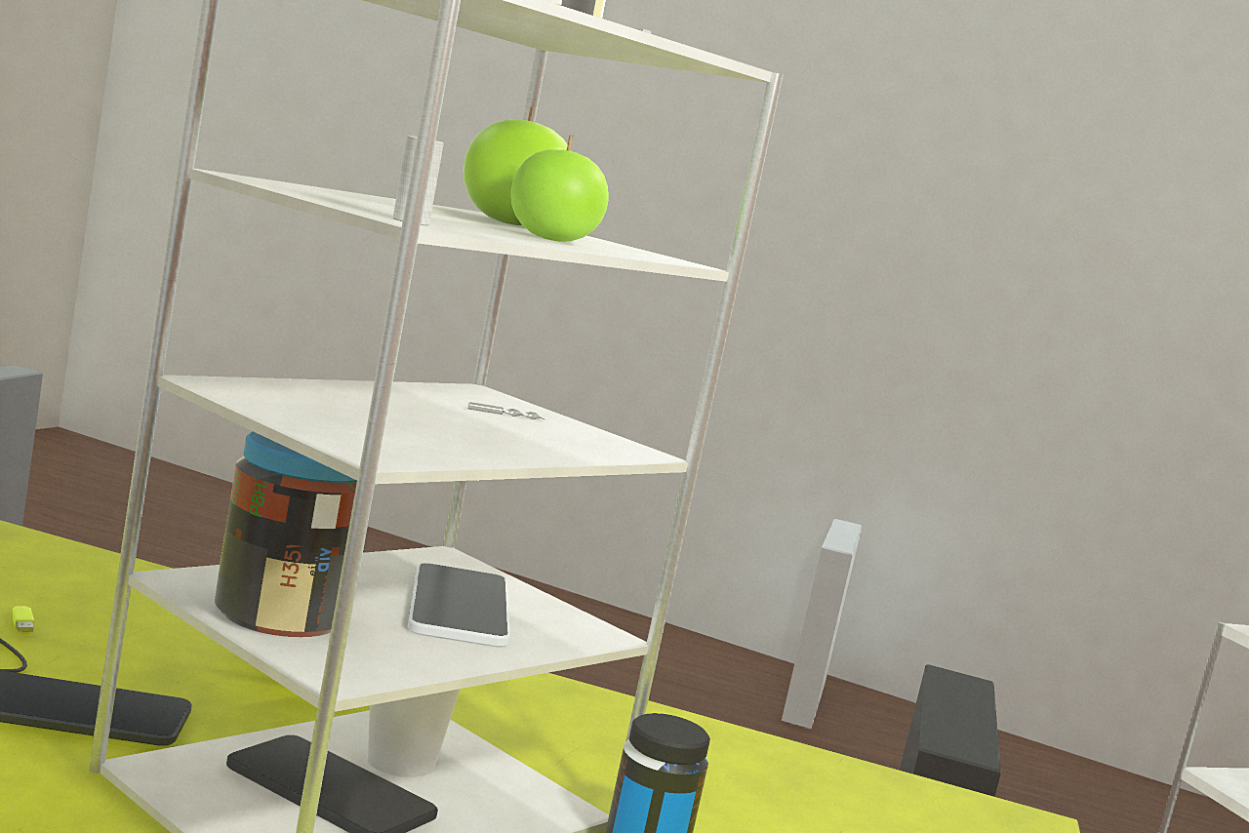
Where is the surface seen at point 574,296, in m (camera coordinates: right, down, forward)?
(-0.152, -0.364, 4.380)

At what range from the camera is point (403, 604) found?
103.5 centimetres

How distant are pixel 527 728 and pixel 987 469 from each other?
2.933 metres

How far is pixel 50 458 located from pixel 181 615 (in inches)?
162.67

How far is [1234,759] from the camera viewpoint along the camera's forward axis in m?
3.783

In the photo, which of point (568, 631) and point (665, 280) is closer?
point (568, 631)

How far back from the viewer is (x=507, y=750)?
118.0cm

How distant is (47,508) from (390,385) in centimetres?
377.5

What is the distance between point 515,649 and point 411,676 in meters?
0.105

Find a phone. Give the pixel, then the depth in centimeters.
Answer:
(342, 788), 102.2 centimeters

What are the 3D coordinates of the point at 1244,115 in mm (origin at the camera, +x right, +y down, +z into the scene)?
(1561, -758, 3648)

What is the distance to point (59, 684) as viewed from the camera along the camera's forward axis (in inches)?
43.80

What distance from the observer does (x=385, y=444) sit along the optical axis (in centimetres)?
89.5

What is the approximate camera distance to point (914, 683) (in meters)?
4.085

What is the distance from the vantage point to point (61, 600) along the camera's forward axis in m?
1.306

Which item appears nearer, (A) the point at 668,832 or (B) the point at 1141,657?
(A) the point at 668,832

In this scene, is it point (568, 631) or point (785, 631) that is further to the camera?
point (785, 631)

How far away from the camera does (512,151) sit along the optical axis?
1.006m
